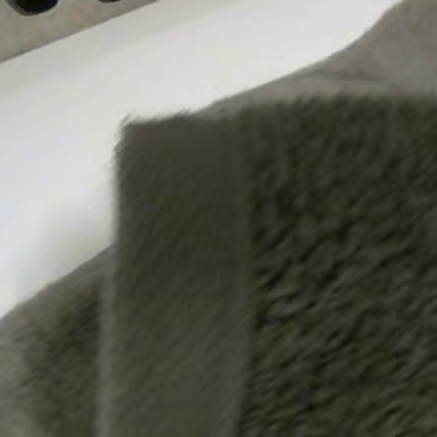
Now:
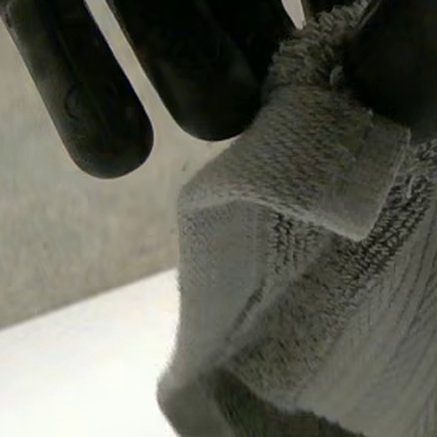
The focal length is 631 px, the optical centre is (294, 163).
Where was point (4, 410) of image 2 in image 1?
out of view
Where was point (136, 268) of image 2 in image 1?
out of view
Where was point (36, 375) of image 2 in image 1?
out of view
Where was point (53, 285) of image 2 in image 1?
out of view
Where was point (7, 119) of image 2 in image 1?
out of view
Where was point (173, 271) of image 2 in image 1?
out of view
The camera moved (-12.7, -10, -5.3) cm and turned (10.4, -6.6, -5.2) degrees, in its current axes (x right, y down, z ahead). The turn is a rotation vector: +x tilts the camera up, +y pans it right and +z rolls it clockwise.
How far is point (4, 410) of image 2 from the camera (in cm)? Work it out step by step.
Match in image 1: out of view, so can't triangulate
Depth by eye ≈ 49.0 cm
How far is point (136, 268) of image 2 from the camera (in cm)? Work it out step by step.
Match in image 1: out of view, so can't triangulate
Depth by eye ≈ 66.3 cm
